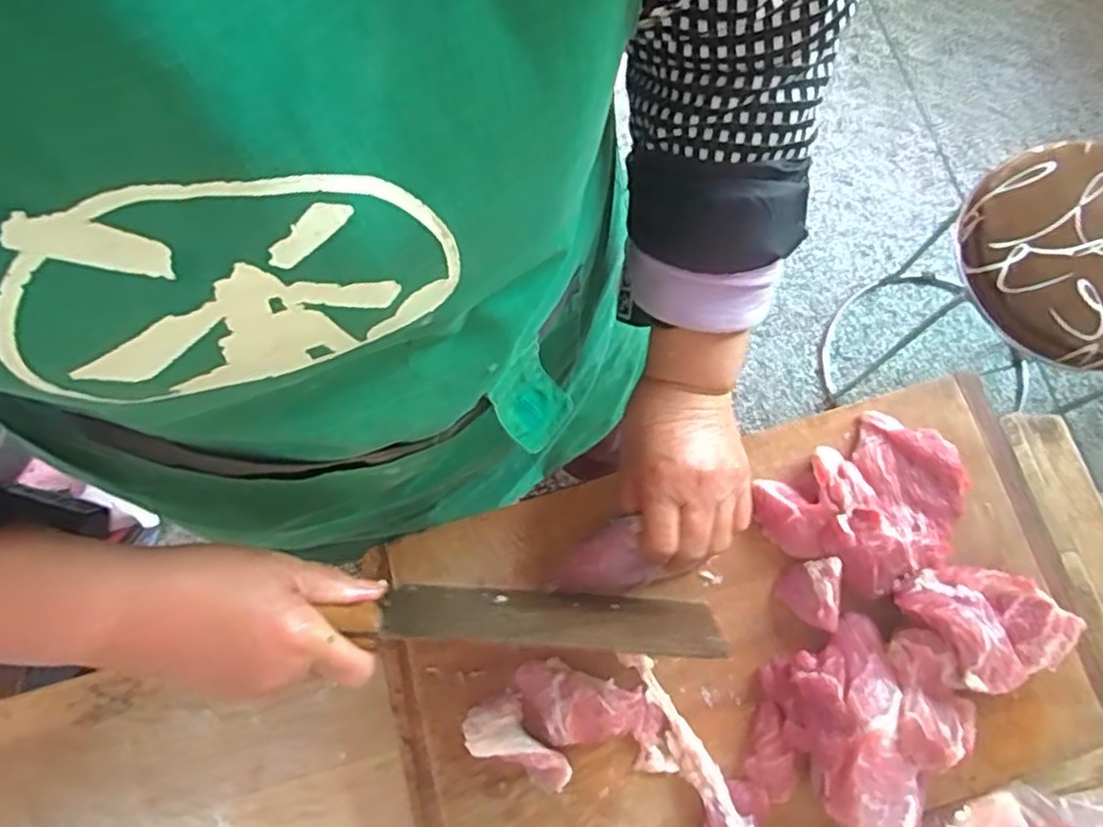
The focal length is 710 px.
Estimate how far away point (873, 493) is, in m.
0.427
